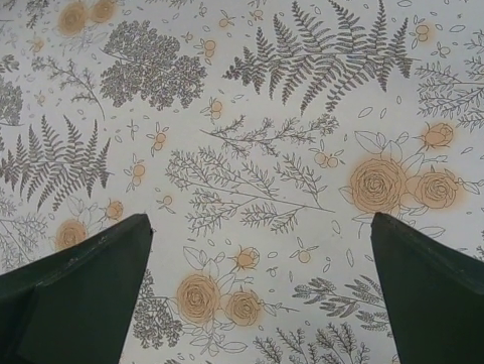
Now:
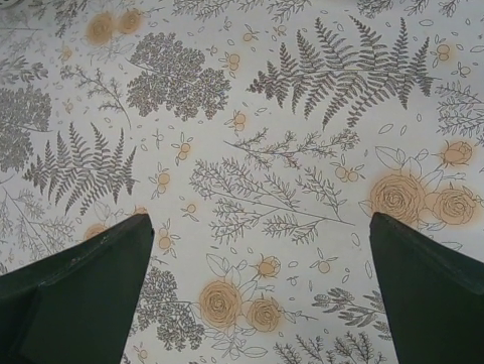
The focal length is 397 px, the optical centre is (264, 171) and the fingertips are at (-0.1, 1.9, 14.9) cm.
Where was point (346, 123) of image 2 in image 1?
[324, 107]
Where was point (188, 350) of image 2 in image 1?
[166, 347]
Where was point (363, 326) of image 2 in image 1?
[345, 316]
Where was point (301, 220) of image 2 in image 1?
[280, 209]
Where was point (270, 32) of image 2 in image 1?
[246, 17]
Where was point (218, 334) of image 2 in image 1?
[197, 329]
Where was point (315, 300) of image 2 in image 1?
[295, 292]
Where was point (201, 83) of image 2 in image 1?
[177, 71]
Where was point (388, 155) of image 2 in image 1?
[368, 139]
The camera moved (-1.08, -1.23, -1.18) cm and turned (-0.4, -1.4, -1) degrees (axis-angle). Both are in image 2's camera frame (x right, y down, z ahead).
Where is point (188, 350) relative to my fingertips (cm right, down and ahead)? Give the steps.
Match in image 1: (166, 347)
Lens distortion: small, but the point shifts too little to triangulate reliably
Depth ~ 34.6 cm
Right of the camera = (x - centre x) * depth / focal length = (188 - 264) * 34.6 / 397 = -6.6 cm
Down from the camera = (y - centre y) * depth / focal length = (350 - 171) * 34.6 / 397 = 15.6 cm
Offset = (right, down, depth) - fingertips = (-6.6, 15.6, 34.6) - (-0.1, 1.9, 14.9) = (-6.5, 13.7, 19.7) cm
Would the fingertips close on that exact spot? no
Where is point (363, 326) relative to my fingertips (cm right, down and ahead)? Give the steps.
Match in image 1: (345, 316)
Lens distortion: small
Without the rotation = (345, 316) rotated by (0.4, 1.4, 1) degrees = (352, 315)
Disparity in x = 352 - 363 = -11 px
Pixels from centre = 352 - 264 = 88 px
Depth = (focal length * move right - pixels from centre * move ahead) / disparity = (397 * (-1.08) - 88 * (-1.18)) / (-11) = (-428.76 - (-103.84)) / (-11) = -324.92 / (-11) = 29.5 cm
Right of the camera = (x - centre x) * depth / focal length = (363 - 264) * 29.5 / 397 = 7.4 cm
Down from the camera = (y - centre y) * depth / focal length = (326 - 171) * 29.5 / 397 = 11.5 cm
Offset = (right, down, depth) - fingertips = (7.4, 11.5, 29.5) - (-0.1, 1.9, 14.9) = (7.5, 9.6, 14.6) cm
Would the fingertips close on that exact spot? no
